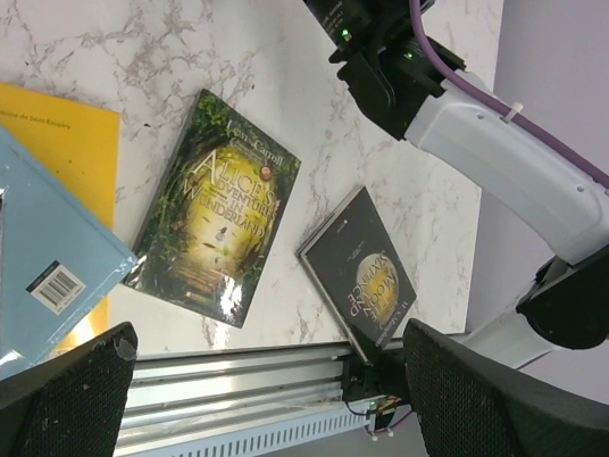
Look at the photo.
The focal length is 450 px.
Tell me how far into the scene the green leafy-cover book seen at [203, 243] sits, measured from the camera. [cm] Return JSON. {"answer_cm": 47.0}
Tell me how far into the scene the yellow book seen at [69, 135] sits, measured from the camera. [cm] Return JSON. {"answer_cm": 37.6}
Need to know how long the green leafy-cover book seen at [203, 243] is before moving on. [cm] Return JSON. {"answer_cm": 21.3}
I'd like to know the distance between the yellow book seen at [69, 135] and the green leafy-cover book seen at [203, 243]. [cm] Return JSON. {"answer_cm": 16.2}
